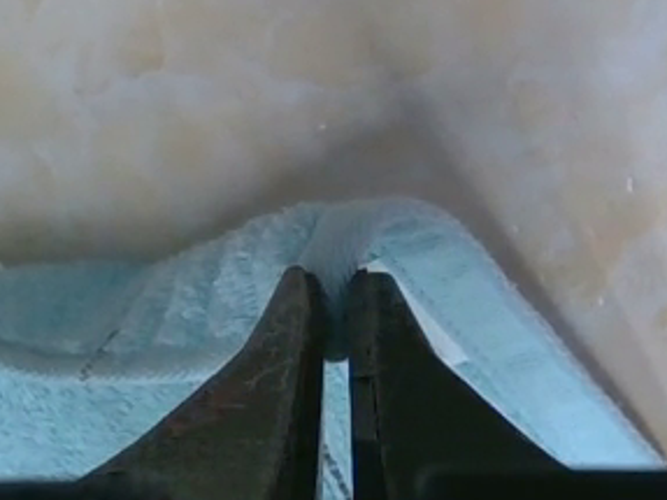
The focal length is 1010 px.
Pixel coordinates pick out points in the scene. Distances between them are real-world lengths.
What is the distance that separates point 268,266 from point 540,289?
0.183 feet

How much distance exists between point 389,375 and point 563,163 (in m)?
0.108

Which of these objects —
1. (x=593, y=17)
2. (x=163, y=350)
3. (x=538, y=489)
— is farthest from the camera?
(x=163, y=350)

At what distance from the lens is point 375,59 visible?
0.201 m

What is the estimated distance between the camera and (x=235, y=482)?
0.250 ft

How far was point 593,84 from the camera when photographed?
7.55 inches

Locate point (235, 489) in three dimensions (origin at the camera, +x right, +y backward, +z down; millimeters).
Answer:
(-7, -74, 17)

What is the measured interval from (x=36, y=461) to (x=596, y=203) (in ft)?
0.460

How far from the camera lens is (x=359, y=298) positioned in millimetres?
130

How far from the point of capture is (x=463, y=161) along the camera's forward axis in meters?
0.203

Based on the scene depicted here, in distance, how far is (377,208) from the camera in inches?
8.11

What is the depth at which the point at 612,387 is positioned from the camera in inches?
8.20

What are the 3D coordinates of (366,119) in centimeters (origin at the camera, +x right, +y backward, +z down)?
(0.7, -20.5, -2.7)

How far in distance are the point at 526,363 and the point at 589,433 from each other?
0.020m

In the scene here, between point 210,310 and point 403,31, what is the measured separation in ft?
0.227

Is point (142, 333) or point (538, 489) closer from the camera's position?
point (538, 489)

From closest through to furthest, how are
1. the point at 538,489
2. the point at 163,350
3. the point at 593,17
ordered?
the point at 538,489 < the point at 593,17 < the point at 163,350

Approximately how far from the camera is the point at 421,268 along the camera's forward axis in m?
0.209

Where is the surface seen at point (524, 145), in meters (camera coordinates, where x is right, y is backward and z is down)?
(0.038, -0.199, -0.021)

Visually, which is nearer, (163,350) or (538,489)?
(538,489)

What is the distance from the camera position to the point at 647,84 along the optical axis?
0.189 meters
